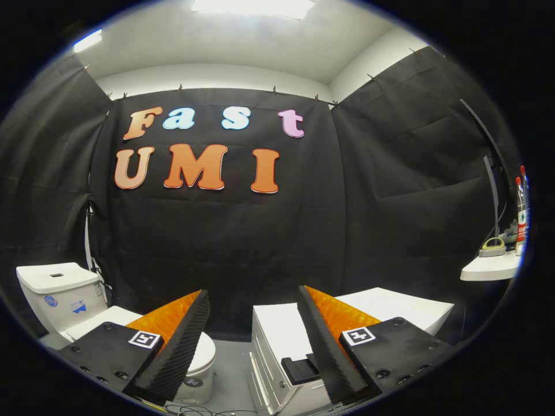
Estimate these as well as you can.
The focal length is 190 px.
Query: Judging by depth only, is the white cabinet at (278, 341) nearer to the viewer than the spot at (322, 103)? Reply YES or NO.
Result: YES
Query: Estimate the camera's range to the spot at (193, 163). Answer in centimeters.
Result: approx. 107.7 cm
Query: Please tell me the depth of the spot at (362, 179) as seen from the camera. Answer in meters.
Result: approx. 1.218 m
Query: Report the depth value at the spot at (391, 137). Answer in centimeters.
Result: approx. 97.4 cm
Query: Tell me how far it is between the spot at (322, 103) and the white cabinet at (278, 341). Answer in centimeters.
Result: approx. 183.0 cm
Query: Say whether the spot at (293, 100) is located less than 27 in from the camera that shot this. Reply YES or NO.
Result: NO
